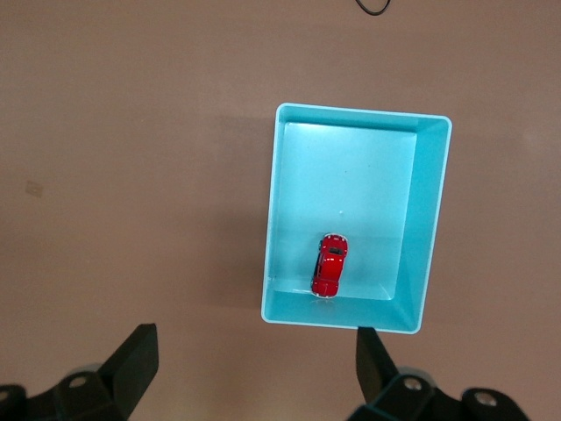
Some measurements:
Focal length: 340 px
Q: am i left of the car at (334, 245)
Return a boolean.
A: True
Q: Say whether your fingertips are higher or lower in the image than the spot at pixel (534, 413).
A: The fingertips are higher in the image.
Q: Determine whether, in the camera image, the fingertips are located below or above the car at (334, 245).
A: In the camera image, the fingertips are below the car at (334, 245).
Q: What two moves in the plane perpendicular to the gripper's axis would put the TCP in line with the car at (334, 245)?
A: It's 101 mm to the right and 42 mm down in the gripper's frame.
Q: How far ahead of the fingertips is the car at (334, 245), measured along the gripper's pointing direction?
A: Still 398 mm.
